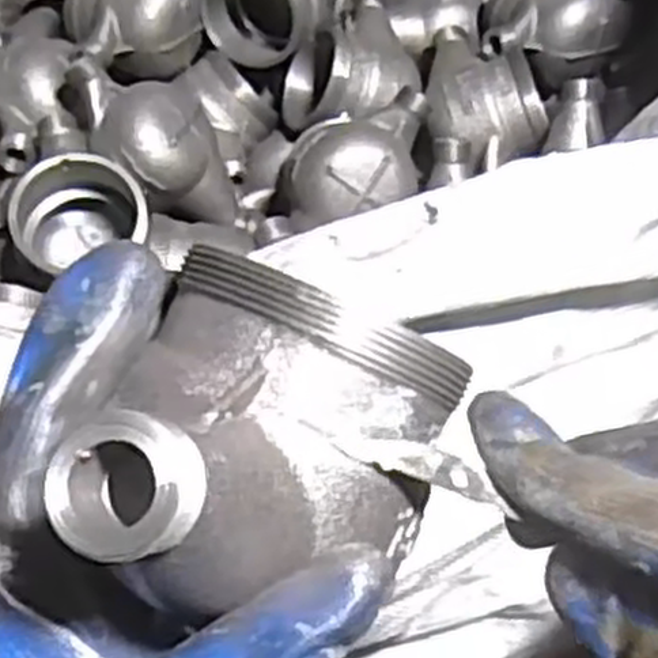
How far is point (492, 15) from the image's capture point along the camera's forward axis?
0.783 metres

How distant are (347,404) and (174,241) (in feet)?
1.434

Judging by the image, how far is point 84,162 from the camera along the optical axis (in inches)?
25.05

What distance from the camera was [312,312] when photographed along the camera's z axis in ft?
0.757

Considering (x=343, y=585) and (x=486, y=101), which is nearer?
(x=343, y=585)

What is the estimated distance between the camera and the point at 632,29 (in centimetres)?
79.8

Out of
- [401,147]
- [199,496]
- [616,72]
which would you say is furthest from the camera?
[616,72]

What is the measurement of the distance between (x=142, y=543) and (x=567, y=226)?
280mm

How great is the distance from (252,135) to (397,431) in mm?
567

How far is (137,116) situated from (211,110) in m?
0.103

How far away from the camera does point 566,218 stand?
41.8cm

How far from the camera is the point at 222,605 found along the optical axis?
218 millimetres

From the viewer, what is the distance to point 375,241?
42.1 cm

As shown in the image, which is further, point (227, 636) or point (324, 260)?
point (324, 260)

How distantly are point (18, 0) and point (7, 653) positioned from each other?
0.685 metres

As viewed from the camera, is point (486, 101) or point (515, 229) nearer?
point (515, 229)

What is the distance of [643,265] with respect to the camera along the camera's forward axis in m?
0.430

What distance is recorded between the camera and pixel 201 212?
70.8 cm

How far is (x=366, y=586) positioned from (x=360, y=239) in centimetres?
22.8

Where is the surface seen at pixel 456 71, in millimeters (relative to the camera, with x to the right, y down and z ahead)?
(88, -178, 733)

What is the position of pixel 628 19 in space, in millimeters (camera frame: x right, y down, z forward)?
(228, -235, 800)

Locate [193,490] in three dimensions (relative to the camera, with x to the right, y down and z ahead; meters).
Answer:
(-0.024, 0.028, 0.186)

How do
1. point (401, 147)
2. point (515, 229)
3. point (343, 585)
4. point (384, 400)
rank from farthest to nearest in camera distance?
point (401, 147)
point (515, 229)
point (384, 400)
point (343, 585)
